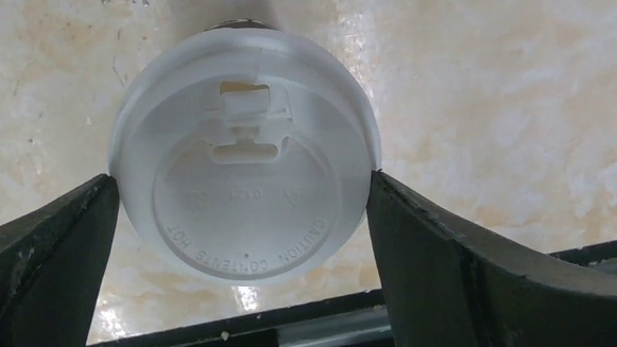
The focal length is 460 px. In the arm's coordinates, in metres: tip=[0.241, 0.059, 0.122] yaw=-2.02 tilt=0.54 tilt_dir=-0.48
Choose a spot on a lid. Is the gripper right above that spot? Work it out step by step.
Lid: pixel (245, 157)
Going straight down, the gripper lands at: (241, 181)
Error right in the picture ≈ 0.001 m
Error up in the picture ≈ 0.012 m
Picture right, in the arm's axes = (cos(yaw), sin(yaw)) = (cos(-2.02), sin(-2.02)) = (-0.434, -0.901)
Picture up, in the arm's axes = (-sin(yaw), cos(yaw)) = (0.901, -0.434)
Move = error right * picture right + error up * picture up = 0.001 * (-0.434, -0.901) + 0.012 * (0.901, -0.434) = (0.010, -0.006) m
Target = tip + move = (0.241, 0.059) + (0.010, -0.006) = (0.251, 0.053) m
Distance to move = sqrt(0.010^2 + (-0.006)^2) = 0.012 m
Lined up (within 0.02 m)? 0.012 < 0.02, so yes
